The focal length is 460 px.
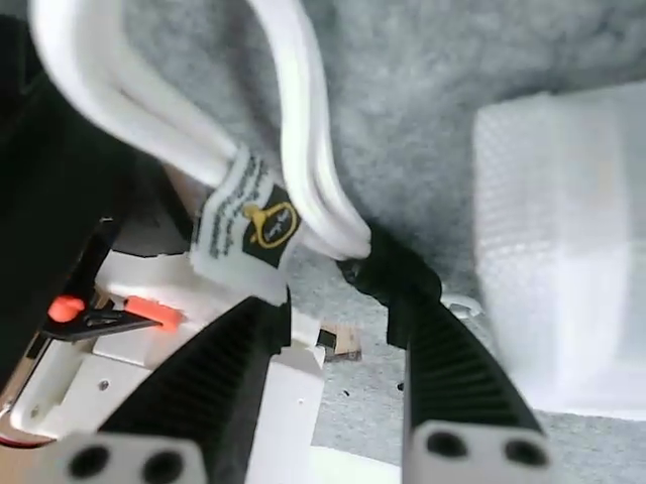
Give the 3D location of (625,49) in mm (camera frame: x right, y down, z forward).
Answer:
(42, -25, 62)

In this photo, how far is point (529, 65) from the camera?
2.64 inches

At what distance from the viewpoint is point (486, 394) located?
0.088m

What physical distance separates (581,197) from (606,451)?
219 mm

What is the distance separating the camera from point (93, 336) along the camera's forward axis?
0.547 feet

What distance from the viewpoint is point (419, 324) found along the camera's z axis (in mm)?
108

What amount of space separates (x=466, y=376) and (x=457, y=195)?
37 millimetres

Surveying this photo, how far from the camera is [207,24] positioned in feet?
0.250

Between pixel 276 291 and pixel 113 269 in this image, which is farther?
pixel 113 269

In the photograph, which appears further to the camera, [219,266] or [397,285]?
[397,285]

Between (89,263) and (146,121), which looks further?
(89,263)

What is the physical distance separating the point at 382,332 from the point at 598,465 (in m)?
0.188

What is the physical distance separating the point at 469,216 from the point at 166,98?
66 millimetres

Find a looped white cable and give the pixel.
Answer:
(303,131)

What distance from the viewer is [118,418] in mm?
82

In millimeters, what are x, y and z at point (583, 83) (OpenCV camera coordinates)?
(39, -22, 67)

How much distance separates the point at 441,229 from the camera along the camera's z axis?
0.351ft

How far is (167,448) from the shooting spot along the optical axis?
0.244 feet
